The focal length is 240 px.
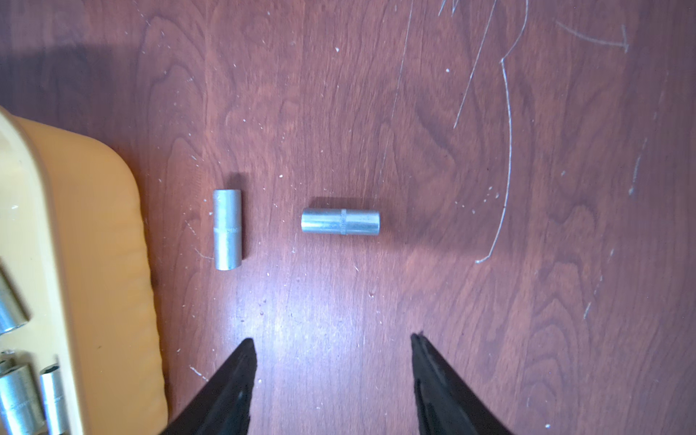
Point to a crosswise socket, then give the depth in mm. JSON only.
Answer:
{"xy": [341, 222], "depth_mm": 146}

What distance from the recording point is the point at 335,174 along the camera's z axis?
0.513 ft

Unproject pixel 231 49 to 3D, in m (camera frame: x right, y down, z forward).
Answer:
(-0.068, -0.098, 0.156)

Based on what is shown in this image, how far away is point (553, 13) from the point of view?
137 millimetres

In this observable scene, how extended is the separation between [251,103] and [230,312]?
13.3cm

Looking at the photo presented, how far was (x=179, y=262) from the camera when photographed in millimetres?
172

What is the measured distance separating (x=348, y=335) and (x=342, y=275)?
0.039 meters

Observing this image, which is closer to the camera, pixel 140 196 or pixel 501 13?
pixel 501 13

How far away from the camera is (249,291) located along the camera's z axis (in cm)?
16.9

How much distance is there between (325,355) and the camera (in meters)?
0.168

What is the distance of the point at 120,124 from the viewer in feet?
0.548

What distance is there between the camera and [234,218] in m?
0.153

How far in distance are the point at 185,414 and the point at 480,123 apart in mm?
179

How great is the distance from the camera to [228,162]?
0.533 feet

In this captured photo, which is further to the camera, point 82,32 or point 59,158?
point 82,32

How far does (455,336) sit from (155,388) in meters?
0.208

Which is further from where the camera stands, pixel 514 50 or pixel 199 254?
pixel 199 254

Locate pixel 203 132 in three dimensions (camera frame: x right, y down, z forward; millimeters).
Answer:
(-90, -51, 162)
